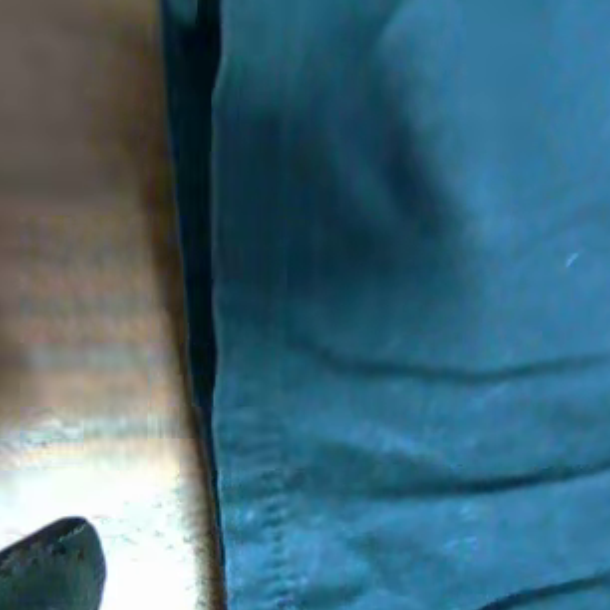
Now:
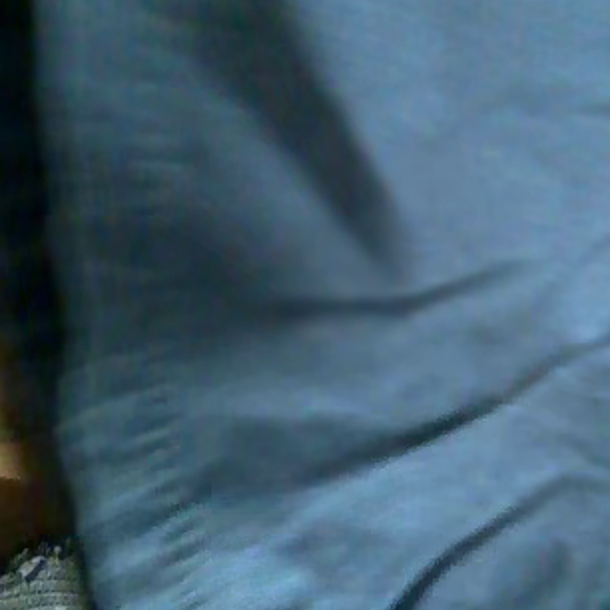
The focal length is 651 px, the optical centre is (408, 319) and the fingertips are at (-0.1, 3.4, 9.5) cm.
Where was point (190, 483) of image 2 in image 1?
[286, 476]
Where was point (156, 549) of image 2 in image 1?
[261, 514]
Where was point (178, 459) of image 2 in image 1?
[282, 458]
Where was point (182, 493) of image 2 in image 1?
[281, 481]
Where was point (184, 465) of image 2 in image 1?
[285, 463]
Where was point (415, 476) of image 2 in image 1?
[483, 518]
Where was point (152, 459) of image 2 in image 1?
[266, 453]
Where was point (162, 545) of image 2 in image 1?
[265, 512]
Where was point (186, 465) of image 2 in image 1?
[287, 463]
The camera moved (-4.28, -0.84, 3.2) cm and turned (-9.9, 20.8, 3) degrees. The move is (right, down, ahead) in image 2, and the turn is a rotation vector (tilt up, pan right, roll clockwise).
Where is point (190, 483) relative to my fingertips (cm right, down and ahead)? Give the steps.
Same point in image 1: (286, 476)
Lens distortion: small
With the camera's turn undone = (286, 476) rotated by (9.9, -20.8, -3) degrees = (25, 387)
Parallax in x = 25 - 190 = -165 px
Pixels from centre = 25 - 408 = -383 px
Depth = (focal length * move right - pixels from centre * move ahead) / parallax = (651 * (-4.28) - (-383) * 3.2) / (-165) = (-2786.28 - (-1225.6)) / (-165) = -1560.68 / (-165) = 9.5 cm
Right of the camera = (x - centre x) * depth / focal length = (190 - 408) * 9.5 / 651 = -3.2 cm
Down from the camera = (y - centre y) * depth / focal length = (483 - 319) * 9.5 / 651 = 2.4 cm
Offset = (right, down, depth) - fingertips = (-3.2, 2.4, 9.5) - (-0.1, 3.4, 9.5) = (-3.1, -1.0, 0.0) cm
If I closed now, would that point be between the fingertips? maybe
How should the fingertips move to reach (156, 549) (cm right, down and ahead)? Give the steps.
Same point in image 1: (261, 514)
Lens distortion: small
With the camera's turn undone = (261, 514) rotated by (9.9, -20.8, -3) degrees = (-1, 431)
Parallax in x = -1 - 156 = -157 px
Pixels from centre = -1 - 408 = -409 px
Depth = (focal length * move right - pixels from centre * move ahead) / parallax = (651 * (-4.28) - (-409) * 3.2) / (-157) = (-2786.28 - (-1308.8)) / (-157) = -1477.48 / (-157) = 9.4 cm
Right of the camera = (x - centre x) * depth / focal length = (156 - 408) * 9.4 / 651 = -3.6 cm
Down from the camera = (y - centre y) * depth / focal length = (549 - 319) * 9.4 / 651 = 3.3 cm
Offset = (right, down, depth) - fingertips = (-3.6, 3.3, 9.4) - (-0.1, 3.4, 9.5) = (-3.5, -0.1, -0.1) cm
If I closed now, would that point be between the fingertips? maybe
